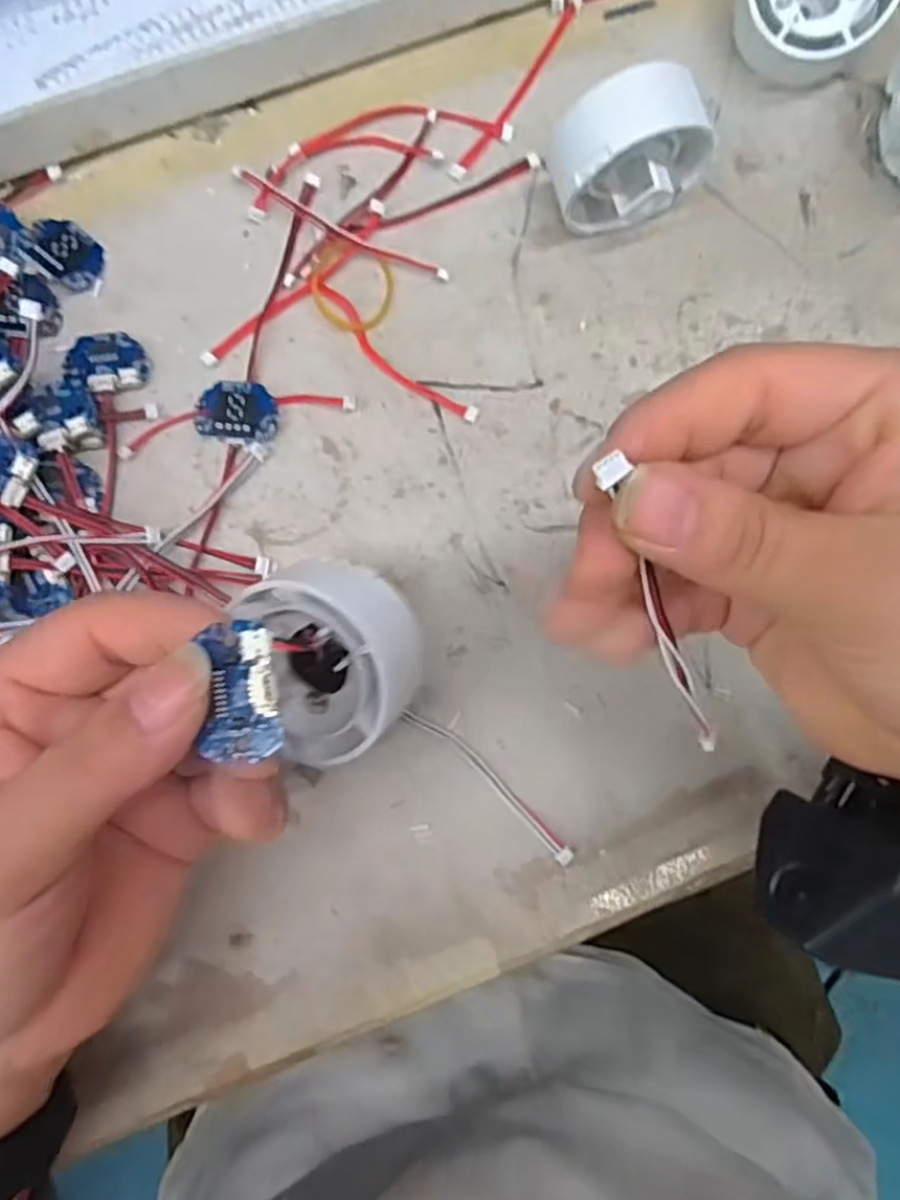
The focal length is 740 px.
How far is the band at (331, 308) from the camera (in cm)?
27.5
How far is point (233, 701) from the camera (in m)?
0.152
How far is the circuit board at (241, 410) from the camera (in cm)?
26.6
